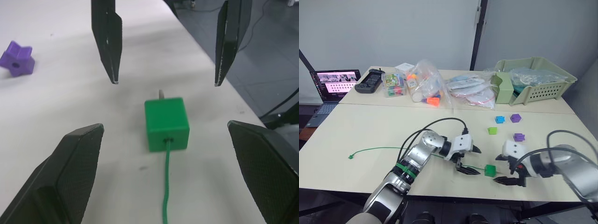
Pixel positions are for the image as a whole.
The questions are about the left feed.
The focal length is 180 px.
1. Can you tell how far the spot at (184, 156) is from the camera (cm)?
Roughly 13.6 centimetres
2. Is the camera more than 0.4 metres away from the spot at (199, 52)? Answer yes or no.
No
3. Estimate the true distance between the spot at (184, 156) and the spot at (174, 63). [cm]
Roughly 12.2 centimetres
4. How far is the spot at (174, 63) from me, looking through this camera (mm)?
Roughly 218 millimetres
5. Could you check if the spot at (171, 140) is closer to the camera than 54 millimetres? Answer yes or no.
No
